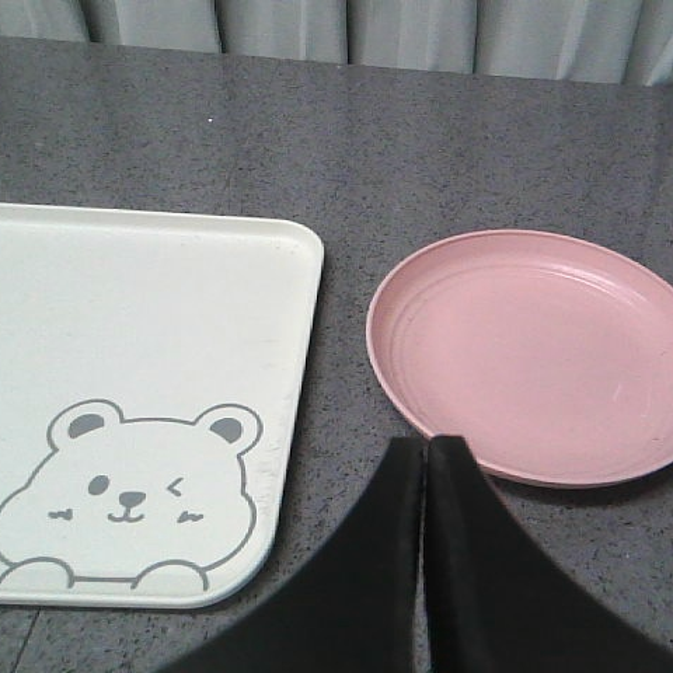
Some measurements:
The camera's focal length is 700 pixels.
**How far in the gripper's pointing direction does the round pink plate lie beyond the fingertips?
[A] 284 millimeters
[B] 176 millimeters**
A

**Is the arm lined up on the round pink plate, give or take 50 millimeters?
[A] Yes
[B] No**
B

